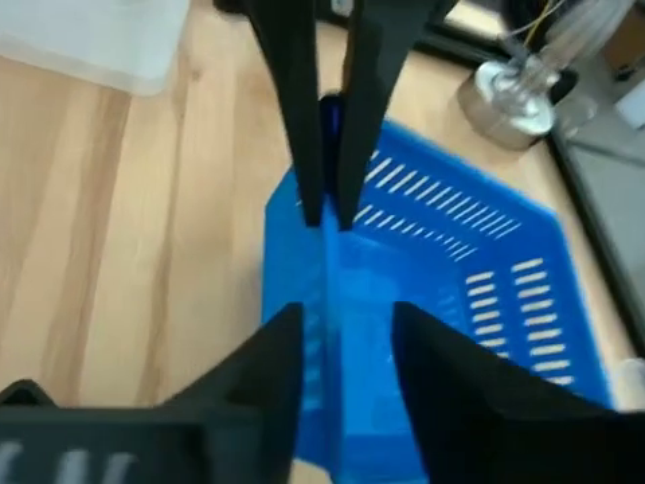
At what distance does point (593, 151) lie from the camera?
92.31 inches

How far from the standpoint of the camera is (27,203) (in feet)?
0.95

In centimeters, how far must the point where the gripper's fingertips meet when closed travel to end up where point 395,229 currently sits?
13.4

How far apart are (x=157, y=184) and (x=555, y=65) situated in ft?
1.54

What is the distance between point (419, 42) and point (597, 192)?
1.99 meters

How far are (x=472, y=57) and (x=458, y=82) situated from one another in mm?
50

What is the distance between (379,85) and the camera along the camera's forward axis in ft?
0.33

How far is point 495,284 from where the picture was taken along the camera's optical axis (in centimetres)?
25.3

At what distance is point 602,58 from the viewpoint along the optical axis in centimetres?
303.7

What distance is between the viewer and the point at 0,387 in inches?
9.27

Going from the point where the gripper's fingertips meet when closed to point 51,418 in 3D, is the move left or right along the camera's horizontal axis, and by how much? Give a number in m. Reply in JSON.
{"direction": "left", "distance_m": 0.028}

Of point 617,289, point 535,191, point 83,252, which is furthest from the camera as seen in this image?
point 535,191

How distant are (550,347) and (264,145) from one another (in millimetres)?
285

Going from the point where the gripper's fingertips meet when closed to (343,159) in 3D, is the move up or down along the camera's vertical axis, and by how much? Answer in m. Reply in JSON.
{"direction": "up", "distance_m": 0.039}

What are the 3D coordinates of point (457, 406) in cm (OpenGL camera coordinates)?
(2.2, -2.7, -7.1)

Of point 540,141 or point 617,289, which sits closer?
point 617,289

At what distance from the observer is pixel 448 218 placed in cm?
23.0

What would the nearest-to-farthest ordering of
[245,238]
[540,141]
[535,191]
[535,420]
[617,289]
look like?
[535,420] → [245,238] → [617,289] → [535,191] → [540,141]

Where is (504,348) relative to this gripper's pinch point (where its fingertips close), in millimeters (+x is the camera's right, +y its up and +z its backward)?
(93, -39, -132)

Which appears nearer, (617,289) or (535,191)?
(617,289)

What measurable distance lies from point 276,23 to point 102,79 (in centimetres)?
32.9

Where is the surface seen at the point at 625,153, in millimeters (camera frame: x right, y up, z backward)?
(1683, 490, -2477)

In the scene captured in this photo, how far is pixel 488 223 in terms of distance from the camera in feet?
0.78

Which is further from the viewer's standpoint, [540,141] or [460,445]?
[540,141]

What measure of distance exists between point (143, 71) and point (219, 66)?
91 mm

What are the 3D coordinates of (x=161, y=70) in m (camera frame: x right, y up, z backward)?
(-0.138, 0.147, -0.368)

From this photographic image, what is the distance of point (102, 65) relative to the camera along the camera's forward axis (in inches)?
13.71
